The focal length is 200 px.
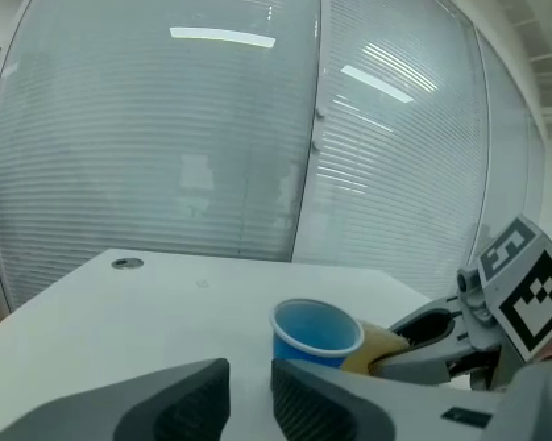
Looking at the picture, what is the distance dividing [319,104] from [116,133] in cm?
53.1

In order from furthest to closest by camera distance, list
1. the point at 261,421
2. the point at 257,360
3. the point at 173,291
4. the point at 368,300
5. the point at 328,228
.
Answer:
the point at 328,228 → the point at 368,300 → the point at 173,291 → the point at 257,360 → the point at 261,421

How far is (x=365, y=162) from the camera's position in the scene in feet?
1.935

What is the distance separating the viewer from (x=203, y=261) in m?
0.417

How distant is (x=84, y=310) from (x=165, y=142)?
1.361 ft

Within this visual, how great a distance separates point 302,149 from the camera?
536 mm

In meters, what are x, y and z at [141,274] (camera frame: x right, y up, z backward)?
(-0.241, -0.091, -0.298)

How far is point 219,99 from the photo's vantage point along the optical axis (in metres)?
0.464

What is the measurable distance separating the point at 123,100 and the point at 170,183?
0.261 metres

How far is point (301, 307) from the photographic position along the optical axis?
15.9 centimetres

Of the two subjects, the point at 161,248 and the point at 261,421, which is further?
the point at 161,248

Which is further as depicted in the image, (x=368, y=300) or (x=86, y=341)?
(x=368, y=300)

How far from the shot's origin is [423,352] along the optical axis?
0.408 ft

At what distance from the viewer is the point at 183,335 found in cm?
18.2

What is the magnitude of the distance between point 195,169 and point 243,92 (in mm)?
232

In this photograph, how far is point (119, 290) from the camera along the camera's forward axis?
0.232 m

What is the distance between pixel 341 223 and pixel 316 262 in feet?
0.460

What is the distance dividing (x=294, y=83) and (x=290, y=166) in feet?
0.759

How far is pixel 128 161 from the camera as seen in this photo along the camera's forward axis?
0.421 metres

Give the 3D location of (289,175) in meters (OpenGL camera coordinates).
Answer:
(0.036, 0.120, -0.537)

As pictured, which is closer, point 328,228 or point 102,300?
point 102,300

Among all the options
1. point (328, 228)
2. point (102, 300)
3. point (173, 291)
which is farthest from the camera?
point (328, 228)

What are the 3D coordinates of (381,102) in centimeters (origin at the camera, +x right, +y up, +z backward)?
(33.8, 38.5, -58.2)
